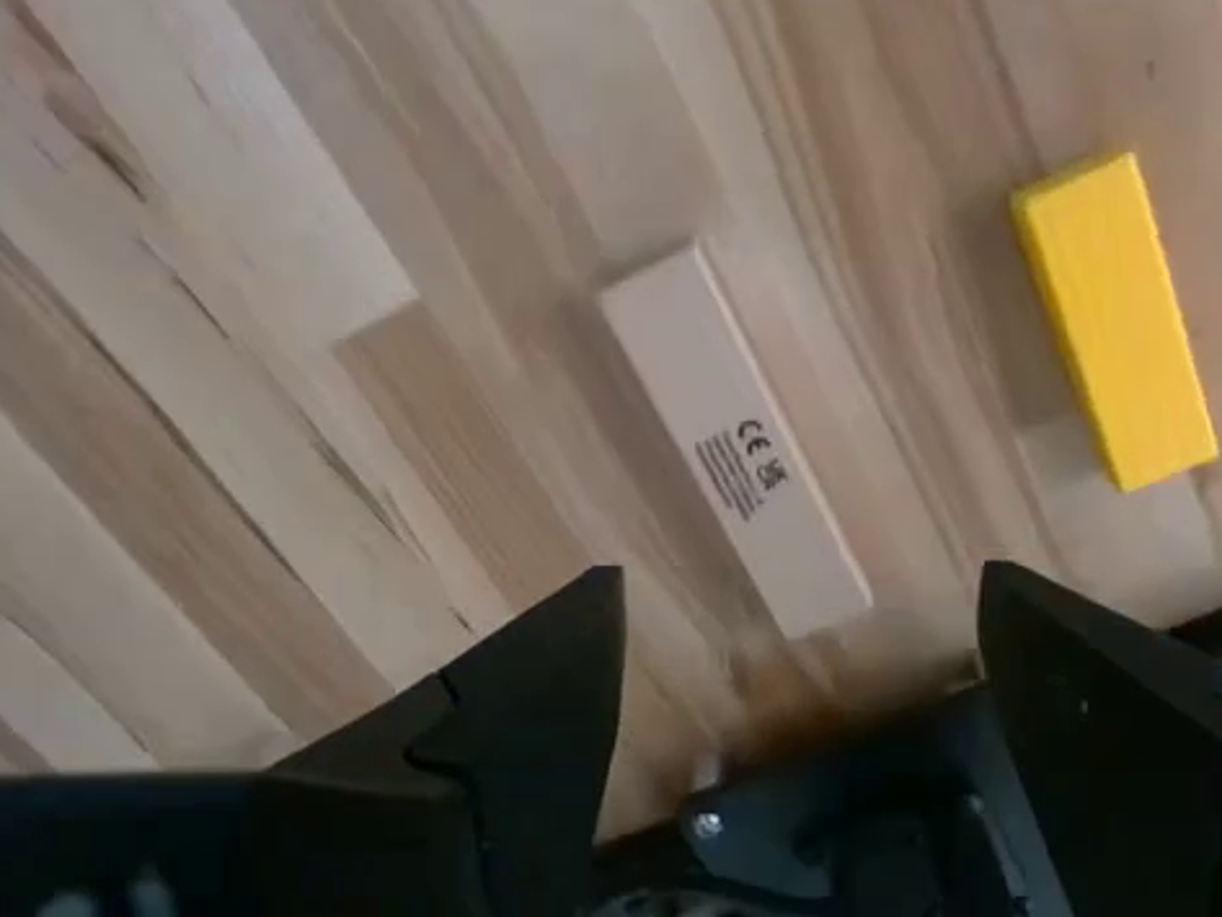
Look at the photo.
Q: With the gripper opened to 10 millimetres, will the plain wood bar @ (x=735, y=473) fit between the fingers?
A: No
Q: What's the z-distance of the plain wood bar @ (x=735, y=473) from the camera, in millimetres?
A: 252 millimetres
